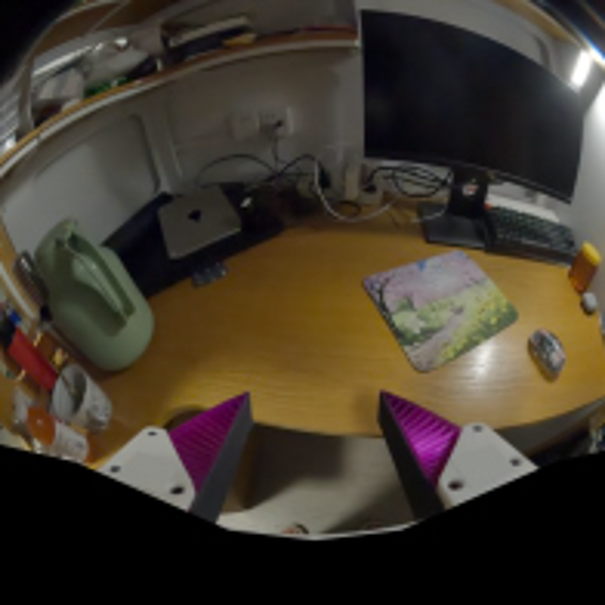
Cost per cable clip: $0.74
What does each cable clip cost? Each cable clip costs $0.74.
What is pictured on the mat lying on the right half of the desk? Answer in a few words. A colourful scene with pink blossom and greenery
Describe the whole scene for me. A wooden desk stands against a pale wall, with a dark screen, a keyboard, a mouse and a colourful mat on the right. On the left are a silver laptop-like item, a green container and some pens and cups, with cables along the back and a cluttered shelf above. Two gripper fingers with purple inner faces reach in from the bottom.
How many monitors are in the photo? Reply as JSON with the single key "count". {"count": 1}
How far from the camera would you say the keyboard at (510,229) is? 49.0 cm
